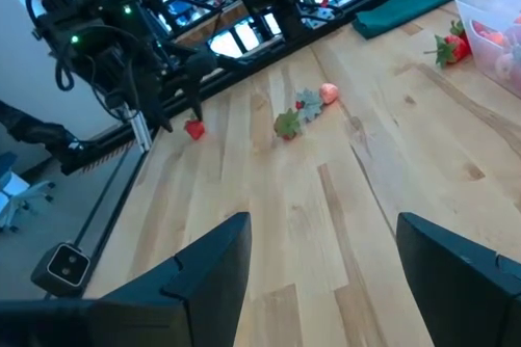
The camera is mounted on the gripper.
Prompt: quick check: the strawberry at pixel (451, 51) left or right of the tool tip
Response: right

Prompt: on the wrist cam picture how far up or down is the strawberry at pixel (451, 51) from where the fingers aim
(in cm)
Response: 5 centimeters up

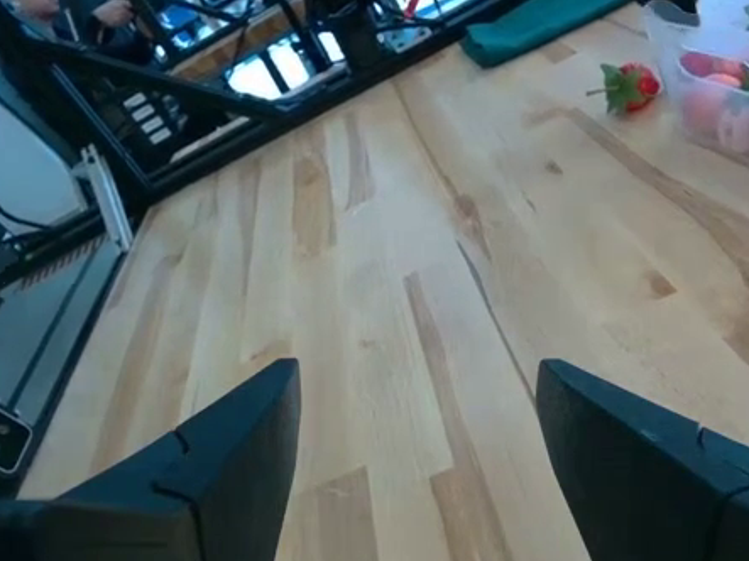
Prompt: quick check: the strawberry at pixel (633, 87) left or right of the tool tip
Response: right

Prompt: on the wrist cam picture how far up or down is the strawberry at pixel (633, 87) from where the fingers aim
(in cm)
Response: 5 centimeters up

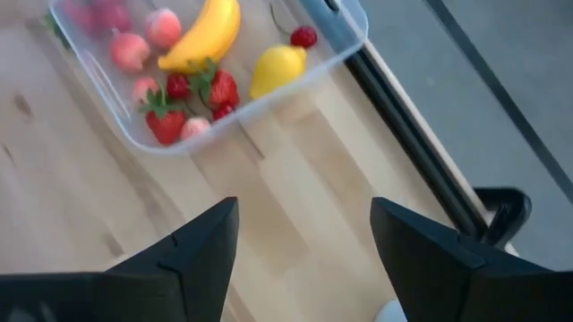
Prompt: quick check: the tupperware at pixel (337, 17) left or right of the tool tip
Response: right

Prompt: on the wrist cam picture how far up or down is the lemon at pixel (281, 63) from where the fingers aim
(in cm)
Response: 5 centimeters up

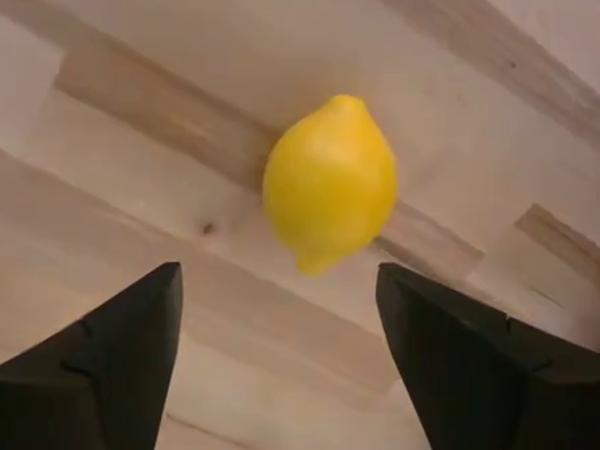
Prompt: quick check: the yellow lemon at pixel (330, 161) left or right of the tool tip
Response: right

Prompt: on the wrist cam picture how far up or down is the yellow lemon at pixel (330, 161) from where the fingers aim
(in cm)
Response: 2 centimeters up

